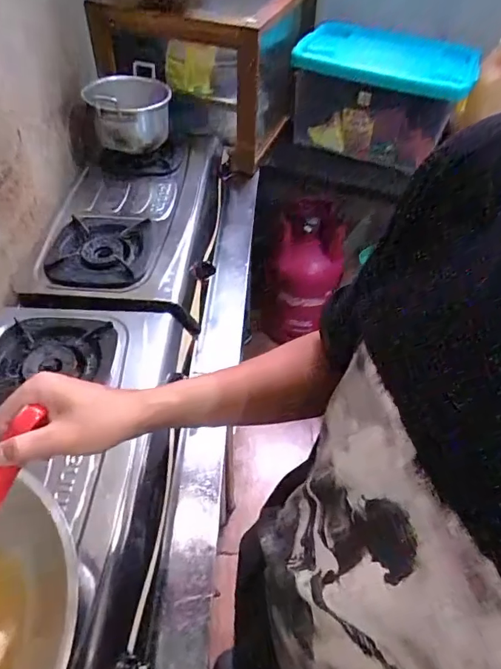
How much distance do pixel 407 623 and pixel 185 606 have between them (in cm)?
50.8

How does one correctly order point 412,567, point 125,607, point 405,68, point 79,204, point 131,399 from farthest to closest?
1. point 405,68
2. point 79,204
3. point 125,607
4. point 131,399
5. point 412,567

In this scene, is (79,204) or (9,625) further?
(79,204)

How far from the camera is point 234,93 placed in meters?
1.37

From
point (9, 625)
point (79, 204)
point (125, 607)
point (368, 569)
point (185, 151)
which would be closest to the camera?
point (368, 569)

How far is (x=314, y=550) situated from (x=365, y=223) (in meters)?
1.40

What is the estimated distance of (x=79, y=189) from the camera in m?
1.08

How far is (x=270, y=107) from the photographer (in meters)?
1.45

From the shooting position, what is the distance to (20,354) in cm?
80.2

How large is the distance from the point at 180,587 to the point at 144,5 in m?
1.31

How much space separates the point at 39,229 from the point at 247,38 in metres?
0.77

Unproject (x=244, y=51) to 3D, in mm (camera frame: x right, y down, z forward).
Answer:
(-16, -794, 1295)

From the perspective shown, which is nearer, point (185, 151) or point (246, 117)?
point (185, 151)

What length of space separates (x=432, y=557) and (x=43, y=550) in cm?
46.8

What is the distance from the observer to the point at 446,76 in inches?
53.63

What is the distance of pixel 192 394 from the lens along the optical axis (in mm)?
430

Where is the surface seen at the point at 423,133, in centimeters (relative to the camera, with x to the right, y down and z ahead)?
(53.2, -61.8, 142.0)

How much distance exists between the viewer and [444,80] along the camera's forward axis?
1.36 meters

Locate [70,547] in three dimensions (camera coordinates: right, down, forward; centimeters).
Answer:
(-19.7, 23.2, 50.4)

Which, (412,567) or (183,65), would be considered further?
(183,65)

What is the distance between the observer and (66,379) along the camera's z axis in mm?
409

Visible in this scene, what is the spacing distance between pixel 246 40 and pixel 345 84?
12.87 inches

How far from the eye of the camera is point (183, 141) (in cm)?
125.8
